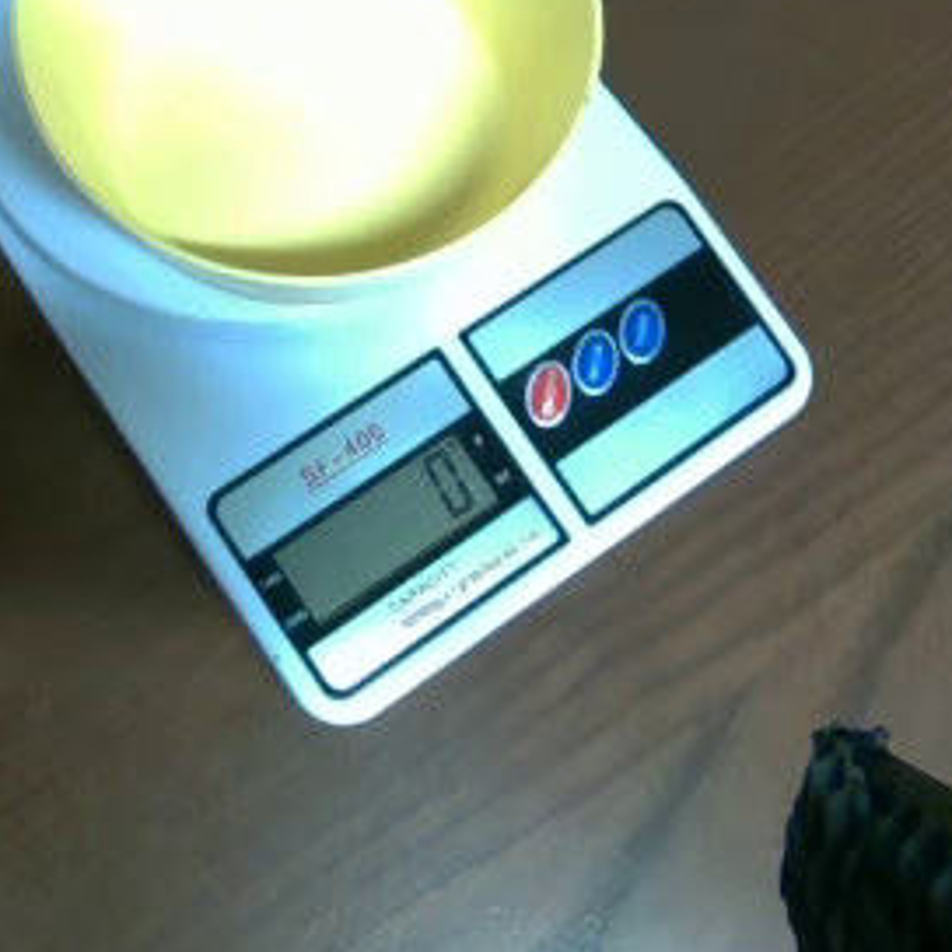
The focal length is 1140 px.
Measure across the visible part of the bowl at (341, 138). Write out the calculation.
True span ~ 11.7 cm
Edges: (19, 33), (600, 33)
Span in pixels = 600 - 19 = 581 px
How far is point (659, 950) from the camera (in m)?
0.259
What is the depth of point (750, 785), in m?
0.269
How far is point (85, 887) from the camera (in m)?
0.259
